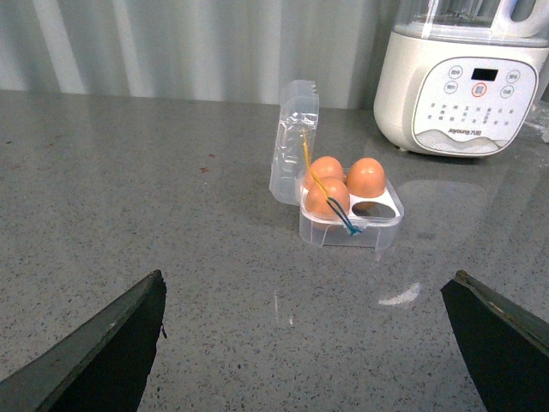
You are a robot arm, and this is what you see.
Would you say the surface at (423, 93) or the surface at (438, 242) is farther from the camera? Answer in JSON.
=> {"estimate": "surface at (423, 93)"}
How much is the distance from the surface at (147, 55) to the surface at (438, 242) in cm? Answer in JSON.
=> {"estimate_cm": 66.3}
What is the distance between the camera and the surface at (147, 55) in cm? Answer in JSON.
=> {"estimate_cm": 70.5}
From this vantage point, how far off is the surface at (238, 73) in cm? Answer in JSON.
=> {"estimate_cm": 71.9}
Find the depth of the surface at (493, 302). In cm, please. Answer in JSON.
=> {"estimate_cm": 8.3}
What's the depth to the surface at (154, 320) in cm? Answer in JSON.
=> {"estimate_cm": 9.2}
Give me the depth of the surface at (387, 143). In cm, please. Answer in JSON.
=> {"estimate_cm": 58.7}
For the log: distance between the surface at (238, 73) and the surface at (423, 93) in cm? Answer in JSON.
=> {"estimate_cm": 40.1}
